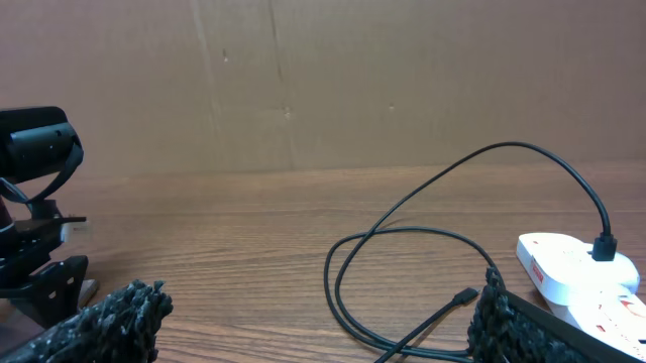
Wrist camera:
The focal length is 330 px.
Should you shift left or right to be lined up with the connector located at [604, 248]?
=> right
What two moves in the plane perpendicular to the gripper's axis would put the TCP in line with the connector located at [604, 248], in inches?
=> 9.0 inches to the right, 3.5 inches down
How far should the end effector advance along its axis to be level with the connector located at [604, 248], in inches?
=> 5.7 inches
